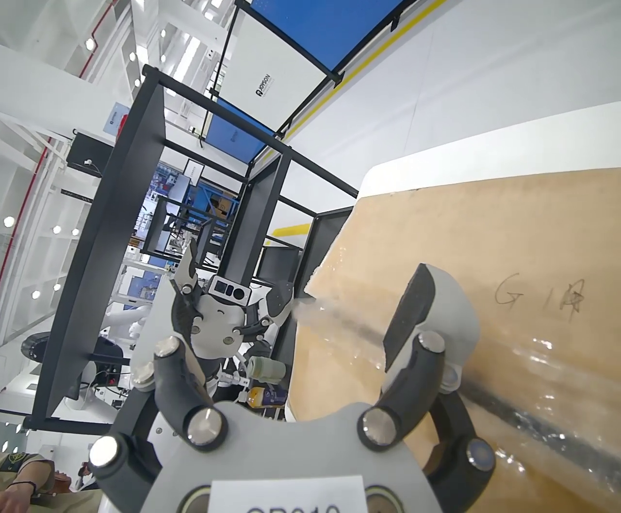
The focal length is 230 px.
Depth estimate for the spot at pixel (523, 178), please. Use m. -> About 0.126 m from the camera.
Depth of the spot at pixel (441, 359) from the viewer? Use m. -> Maybe 0.069 m.
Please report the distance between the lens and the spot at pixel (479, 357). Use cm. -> Around 11.7 cm.
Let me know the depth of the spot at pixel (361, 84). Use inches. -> It's roughly 77.2 in from the lens.
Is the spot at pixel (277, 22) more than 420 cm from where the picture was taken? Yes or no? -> No
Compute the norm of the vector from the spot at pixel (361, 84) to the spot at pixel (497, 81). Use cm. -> That's roughly 130.7 cm.
